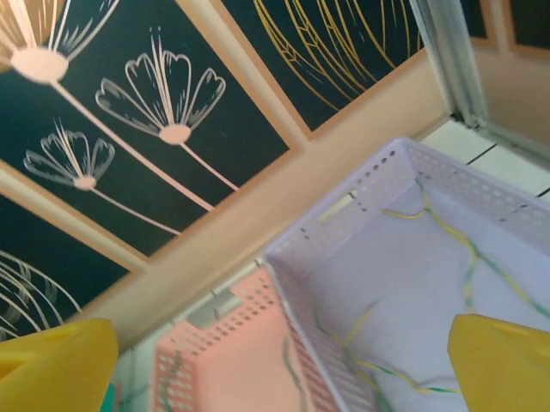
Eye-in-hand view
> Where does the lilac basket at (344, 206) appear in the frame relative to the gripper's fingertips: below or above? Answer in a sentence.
The lilac basket at (344, 206) appears above the gripper's fingertips in the frame.
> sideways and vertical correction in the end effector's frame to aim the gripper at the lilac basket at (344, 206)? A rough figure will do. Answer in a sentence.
The sideways and vertical offset from the gripper's axis to the lilac basket at (344, 206) is 95 millimetres to the right and 139 millimetres down.
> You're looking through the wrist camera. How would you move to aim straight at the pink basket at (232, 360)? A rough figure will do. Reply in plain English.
64 millimetres to the left and 342 millimetres down, then it's aligned.
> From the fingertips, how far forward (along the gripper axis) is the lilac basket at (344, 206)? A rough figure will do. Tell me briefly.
366 millimetres forward.
